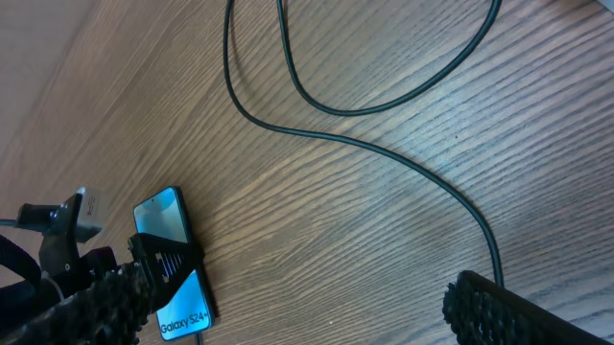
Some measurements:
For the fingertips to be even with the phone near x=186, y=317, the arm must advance 16.2 centimeters.
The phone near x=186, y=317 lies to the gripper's left.
